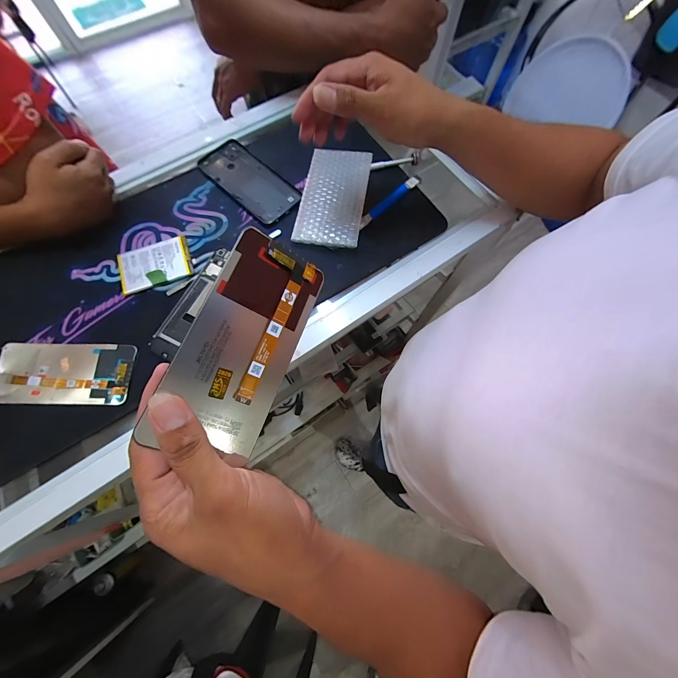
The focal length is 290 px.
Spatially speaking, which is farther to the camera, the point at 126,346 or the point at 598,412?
the point at 126,346

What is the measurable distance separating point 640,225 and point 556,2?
2.225 meters

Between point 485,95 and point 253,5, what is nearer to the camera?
point 253,5

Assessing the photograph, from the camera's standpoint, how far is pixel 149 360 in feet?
1.132

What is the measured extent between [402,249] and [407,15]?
1.055 ft

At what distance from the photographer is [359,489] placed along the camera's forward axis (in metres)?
1.252

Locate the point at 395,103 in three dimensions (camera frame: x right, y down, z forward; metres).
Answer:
(0.052, -0.217, 0.269)

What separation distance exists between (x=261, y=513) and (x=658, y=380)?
208 millimetres

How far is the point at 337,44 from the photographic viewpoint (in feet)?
1.377

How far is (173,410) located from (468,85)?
5.262 feet

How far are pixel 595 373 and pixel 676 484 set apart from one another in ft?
0.172

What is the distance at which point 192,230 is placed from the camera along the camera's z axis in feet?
1.335

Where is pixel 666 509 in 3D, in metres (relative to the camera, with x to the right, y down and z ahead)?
(0.134, 0.070, 0.120)

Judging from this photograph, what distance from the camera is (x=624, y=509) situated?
0.129 m

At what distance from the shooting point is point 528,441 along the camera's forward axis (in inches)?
6.51

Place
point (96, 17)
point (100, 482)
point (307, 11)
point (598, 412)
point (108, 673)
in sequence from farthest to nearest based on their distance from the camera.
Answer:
point (96, 17), point (108, 673), point (307, 11), point (100, 482), point (598, 412)

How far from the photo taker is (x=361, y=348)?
827 mm

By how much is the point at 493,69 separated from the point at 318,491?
6.288 ft

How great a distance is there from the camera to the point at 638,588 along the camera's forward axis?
121mm

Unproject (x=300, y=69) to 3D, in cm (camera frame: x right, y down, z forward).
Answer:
(-6.1, -42.5, 46.1)

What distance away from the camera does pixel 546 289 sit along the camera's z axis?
0.207 m

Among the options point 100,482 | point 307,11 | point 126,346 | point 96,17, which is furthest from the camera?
point 96,17

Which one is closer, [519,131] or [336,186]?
[519,131]
